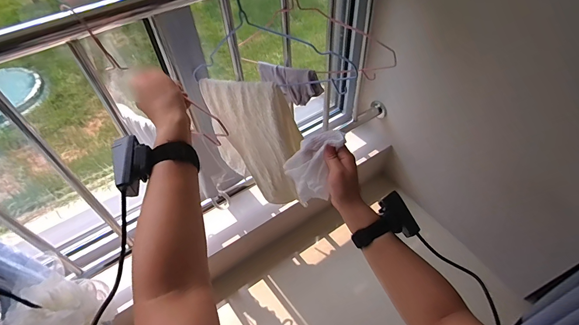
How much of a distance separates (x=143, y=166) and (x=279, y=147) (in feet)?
1.344

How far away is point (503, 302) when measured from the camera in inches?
40.30

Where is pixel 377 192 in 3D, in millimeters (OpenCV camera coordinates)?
(361, 121, 1332)

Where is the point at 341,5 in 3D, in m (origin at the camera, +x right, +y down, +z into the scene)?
(0.151, -0.462, 0.953)

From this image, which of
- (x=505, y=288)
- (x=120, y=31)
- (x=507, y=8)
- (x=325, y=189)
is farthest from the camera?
(x=505, y=288)

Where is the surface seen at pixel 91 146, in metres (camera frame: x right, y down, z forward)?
(-1.529, -0.125, 2.552)

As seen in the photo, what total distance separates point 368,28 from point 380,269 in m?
0.636

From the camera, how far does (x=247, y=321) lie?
98.4 centimetres

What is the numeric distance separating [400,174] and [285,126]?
0.651 m

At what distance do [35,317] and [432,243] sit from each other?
111.1 cm

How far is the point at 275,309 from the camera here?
1.002m

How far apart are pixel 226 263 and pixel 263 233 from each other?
15.3cm

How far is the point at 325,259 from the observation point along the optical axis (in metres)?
1.090

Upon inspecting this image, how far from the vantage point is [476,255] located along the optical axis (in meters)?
1.065

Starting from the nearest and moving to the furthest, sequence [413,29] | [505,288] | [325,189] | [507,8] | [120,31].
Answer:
[325,189] < [507,8] < [120,31] < [413,29] < [505,288]

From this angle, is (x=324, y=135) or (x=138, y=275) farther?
(x=324, y=135)

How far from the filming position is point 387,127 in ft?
3.783

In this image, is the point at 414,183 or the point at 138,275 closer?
the point at 138,275

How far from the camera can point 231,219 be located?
1.015m

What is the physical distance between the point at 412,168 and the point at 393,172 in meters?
0.100

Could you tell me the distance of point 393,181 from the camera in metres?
1.252

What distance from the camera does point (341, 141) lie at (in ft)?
1.629

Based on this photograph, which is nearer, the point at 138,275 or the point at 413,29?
the point at 138,275
